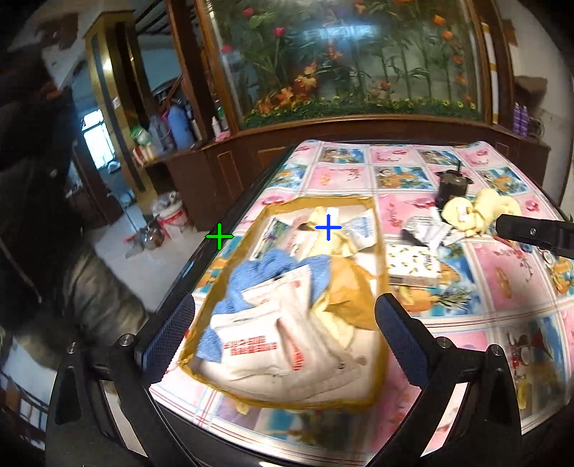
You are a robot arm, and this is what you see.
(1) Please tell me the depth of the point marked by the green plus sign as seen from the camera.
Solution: 0.40 meters
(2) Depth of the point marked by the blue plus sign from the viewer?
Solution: 0.28 meters
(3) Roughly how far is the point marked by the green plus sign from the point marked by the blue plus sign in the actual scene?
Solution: 0.22 meters
